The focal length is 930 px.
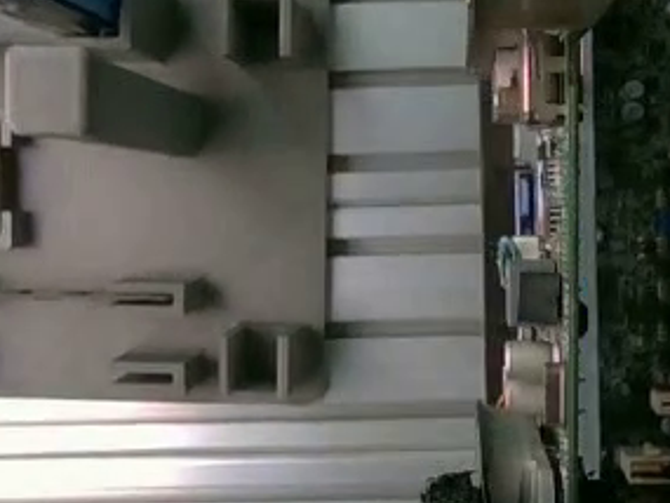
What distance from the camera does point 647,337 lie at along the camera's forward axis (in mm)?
410

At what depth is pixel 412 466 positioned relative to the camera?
45.0 cm

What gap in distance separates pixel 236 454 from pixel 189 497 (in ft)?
0.10

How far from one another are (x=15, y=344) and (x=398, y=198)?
7.74 inches

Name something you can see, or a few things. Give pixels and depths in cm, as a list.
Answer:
- grey holder (193,236): 45.4 cm
- narrow green stick (17,292): 45.9 cm

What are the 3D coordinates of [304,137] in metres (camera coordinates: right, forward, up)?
(-0.013, 0.444, 0.054)

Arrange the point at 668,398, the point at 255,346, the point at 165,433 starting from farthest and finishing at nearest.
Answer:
the point at 165,433, the point at 255,346, the point at 668,398

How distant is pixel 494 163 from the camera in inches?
16.48

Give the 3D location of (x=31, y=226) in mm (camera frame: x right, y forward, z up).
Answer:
(-142, 465, 12)

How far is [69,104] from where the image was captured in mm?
312

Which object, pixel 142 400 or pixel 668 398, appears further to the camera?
pixel 142 400

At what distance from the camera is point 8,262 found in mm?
467

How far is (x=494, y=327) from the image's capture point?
425 millimetres

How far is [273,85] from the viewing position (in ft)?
1.46

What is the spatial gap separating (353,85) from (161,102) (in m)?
0.09

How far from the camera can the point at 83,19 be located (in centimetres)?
40.4

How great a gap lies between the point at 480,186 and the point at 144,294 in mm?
160

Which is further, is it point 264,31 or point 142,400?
point 142,400
